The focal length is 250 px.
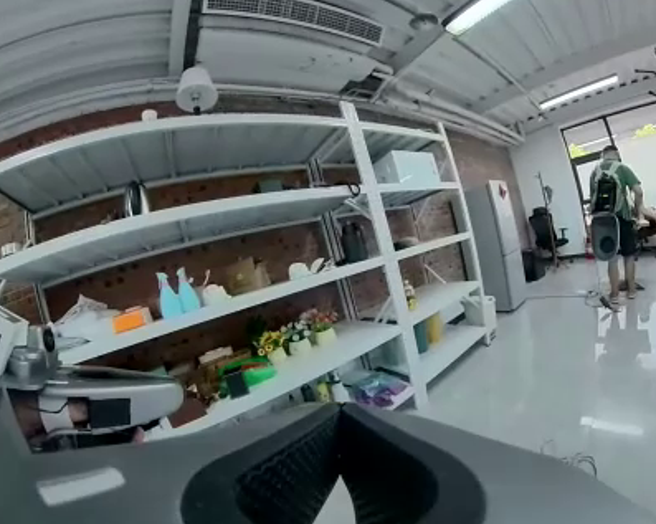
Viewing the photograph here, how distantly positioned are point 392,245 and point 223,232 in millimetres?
1033

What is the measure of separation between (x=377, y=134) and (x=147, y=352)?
2.057m

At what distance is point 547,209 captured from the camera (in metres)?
3.560

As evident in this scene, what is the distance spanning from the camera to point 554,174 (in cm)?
370.0

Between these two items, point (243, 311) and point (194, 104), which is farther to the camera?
point (243, 311)

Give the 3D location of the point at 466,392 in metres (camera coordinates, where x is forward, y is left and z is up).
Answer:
(1.363, -0.909, -0.846)

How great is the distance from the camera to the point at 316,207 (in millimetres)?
1505

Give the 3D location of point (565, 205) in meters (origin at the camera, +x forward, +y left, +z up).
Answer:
(3.626, -4.499, 1.223)

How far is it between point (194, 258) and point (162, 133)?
30.51 inches

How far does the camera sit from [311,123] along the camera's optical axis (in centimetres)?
128.2

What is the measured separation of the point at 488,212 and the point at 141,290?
124.37 inches

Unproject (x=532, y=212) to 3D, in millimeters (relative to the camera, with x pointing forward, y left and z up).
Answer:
(4220, -4159, 1134)

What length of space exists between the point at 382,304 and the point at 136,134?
1.962 meters

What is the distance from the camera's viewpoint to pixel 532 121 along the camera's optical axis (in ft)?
12.502

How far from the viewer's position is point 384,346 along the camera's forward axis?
71.36 inches

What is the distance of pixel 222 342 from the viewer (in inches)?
59.97

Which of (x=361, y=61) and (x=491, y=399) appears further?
(x=361, y=61)

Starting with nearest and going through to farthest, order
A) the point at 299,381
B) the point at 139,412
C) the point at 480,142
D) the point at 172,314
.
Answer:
1. the point at 139,412
2. the point at 172,314
3. the point at 299,381
4. the point at 480,142

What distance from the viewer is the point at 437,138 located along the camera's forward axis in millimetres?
1832

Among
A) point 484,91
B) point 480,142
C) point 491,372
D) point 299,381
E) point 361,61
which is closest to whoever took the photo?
point 299,381

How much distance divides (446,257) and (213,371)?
8.523ft

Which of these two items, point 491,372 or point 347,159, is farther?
point 347,159

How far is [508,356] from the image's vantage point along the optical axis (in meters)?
1.595
